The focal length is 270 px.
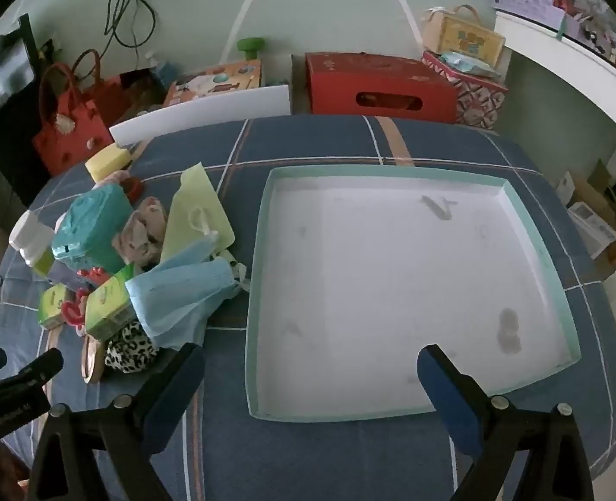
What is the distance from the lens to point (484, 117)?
55.2 centimetres

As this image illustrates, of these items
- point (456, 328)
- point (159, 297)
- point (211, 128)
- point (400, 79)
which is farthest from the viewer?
point (400, 79)

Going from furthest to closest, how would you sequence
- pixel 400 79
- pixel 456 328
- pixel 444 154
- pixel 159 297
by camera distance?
1. pixel 400 79
2. pixel 444 154
3. pixel 456 328
4. pixel 159 297

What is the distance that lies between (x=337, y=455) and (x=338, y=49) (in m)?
0.851

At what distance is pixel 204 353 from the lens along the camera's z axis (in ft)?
0.637

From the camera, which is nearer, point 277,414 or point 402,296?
point 277,414

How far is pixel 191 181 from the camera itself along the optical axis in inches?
10.32

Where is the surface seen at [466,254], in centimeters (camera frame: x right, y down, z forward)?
(16.0, 0.1, 23.5)

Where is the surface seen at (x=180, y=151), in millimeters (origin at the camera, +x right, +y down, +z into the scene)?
(-204, -162, 373)

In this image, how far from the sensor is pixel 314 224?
26.2 centimetres

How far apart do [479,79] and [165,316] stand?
30.72 inches

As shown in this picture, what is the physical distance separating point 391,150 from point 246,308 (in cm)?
28.3

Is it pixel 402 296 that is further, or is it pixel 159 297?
pixel 402 296

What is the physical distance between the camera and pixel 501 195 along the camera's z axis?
0.274m

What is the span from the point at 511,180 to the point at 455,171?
14.4cm

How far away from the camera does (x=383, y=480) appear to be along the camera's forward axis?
0.131 meters

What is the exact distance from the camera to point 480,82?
18.41 inches

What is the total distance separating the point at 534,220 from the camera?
0.259 metres

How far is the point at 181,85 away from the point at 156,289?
595 mm

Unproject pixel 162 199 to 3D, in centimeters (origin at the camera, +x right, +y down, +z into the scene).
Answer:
(-18.9, -6.9, 30.6)

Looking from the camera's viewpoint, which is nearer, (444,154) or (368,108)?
(444,154)

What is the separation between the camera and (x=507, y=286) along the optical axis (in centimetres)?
21.1

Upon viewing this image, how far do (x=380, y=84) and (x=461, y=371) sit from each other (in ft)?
1.750
